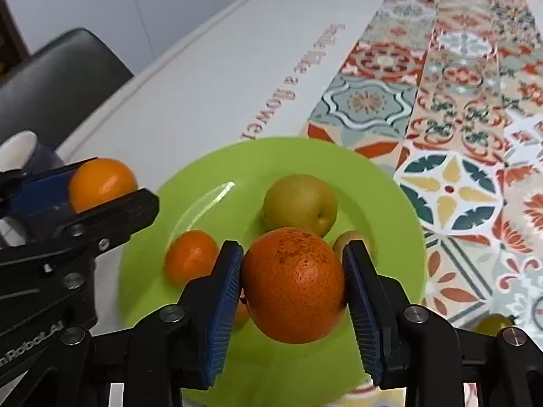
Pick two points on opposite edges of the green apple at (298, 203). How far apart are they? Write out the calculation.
True size ~ 4.9 cm
Opposite edges: (264, 199), (337, 208)
Apparent size = sqrt((337 - 264)**2 + (208 - 199)**2) = 74 px
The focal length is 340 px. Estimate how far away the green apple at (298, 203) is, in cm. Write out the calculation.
Depth = focal length * true size / apparent size = 340 * 4.9 / 74 = 22.5 cm
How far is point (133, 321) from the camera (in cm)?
19.5
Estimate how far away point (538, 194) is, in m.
0.242
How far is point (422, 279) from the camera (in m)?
0.193
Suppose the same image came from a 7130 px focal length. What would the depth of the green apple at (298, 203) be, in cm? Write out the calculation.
Depth = focal length * true size / apparent size = 7130 * 4.9 / 74 = 472.1 cm
